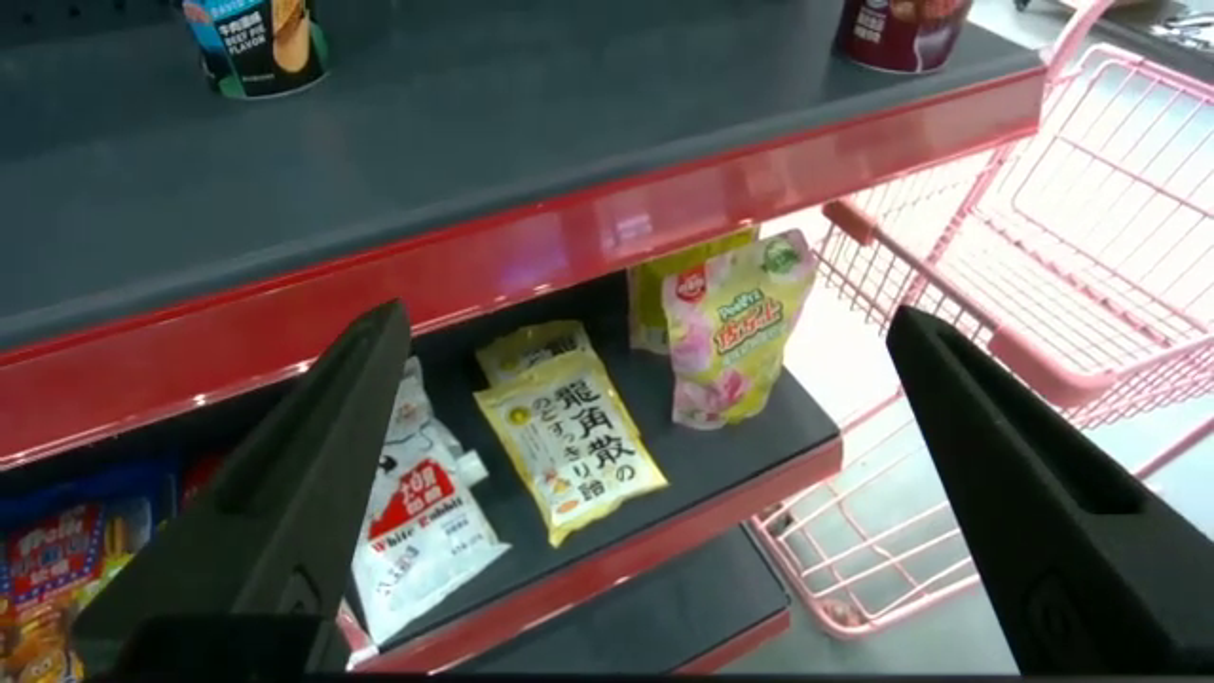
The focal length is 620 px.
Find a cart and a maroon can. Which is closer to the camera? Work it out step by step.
Cart: pixel (1038, 239), depth ≈ 78.6 cm
Maroon can: pixel (900, 35), depth ≈ 33.9 cm
Compare the depths: 33.9 < 78.6
Closer to the camera: maroon can
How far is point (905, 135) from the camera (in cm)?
34.4
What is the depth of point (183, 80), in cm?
35.2
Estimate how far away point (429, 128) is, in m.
0.305
